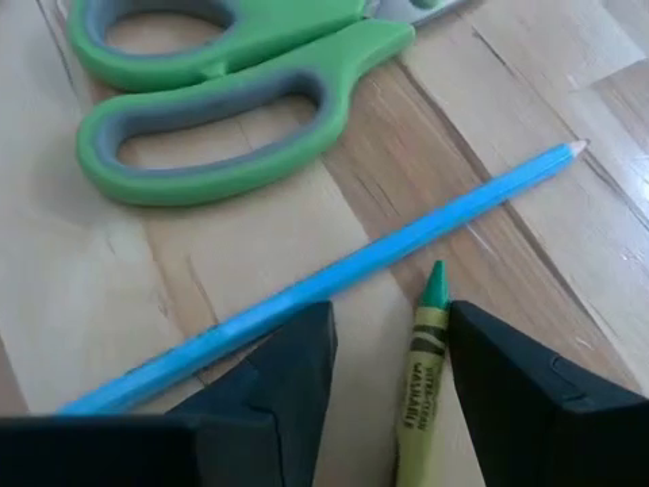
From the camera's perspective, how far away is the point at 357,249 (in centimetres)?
9.7

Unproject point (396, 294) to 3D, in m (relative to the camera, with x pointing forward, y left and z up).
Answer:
(0.096, -0.016, -0.011)

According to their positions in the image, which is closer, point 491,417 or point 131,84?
point 491,417

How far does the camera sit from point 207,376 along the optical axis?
0.289 feet

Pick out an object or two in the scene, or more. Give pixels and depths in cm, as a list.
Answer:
- green crayon (419, 365): 8.9 cm
- blue pencil (350, 264): 9.4 cm

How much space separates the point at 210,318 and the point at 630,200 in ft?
0.346

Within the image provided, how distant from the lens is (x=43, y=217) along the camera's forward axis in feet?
0.291

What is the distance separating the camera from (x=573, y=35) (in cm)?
12.2

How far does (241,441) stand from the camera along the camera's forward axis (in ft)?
0.151

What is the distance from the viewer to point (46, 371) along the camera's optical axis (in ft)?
0.264

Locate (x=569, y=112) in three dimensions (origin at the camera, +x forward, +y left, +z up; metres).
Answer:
(0.112, -0.065, 0.034)

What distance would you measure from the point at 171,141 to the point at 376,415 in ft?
0.246

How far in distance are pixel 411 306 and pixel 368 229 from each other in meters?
0.020

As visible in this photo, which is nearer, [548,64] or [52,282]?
[52,282]

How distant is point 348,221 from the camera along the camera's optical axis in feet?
0.322

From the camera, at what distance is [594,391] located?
59mm
